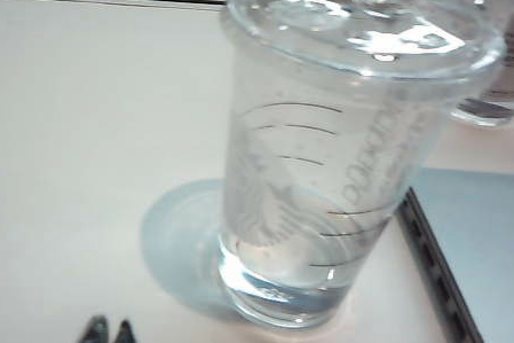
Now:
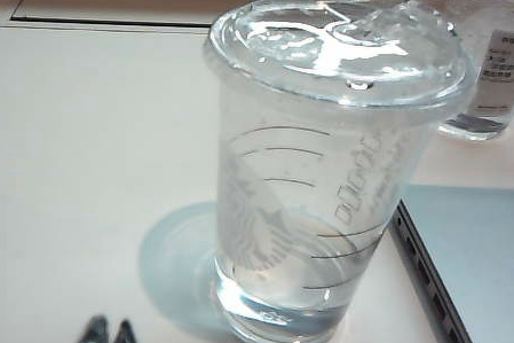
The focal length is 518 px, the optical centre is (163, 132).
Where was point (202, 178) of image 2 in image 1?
[206, 154]
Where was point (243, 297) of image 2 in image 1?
[245, 274]
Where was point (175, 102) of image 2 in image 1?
[181, 78]
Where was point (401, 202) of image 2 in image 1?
[408, 185]
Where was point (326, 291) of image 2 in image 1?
[331, 270]
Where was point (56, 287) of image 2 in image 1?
[57, 257]
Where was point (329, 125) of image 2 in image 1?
[346, 98]
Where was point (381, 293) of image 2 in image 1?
[385, 274]
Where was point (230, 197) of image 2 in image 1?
[238, 172]
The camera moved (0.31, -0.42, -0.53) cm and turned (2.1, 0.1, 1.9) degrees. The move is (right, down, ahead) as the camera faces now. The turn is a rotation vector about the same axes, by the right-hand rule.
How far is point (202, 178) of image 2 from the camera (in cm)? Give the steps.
Match in image 1: (206, 154)
Lens distortion: small
With the camera's turn undone = (206, 154) rotated by (-2.1, -0.1, -1.9) degrees = (206, 172)
Parallax in y = 172 - 178 = -6 px, too small to triangulate
Depth by eye: about 36.2 cm
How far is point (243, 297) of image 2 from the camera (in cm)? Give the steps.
Match in image 1: (245, 274)
Lens distortion: small
With the camera's turn undone = (245, 274) rotated by (-2.1, -0.1, -1.9) degrees = (250, 292)
Parallax in x = 250 - 243 = 7 px, too small to triangulate
Depth by eye: about 23.9 cm
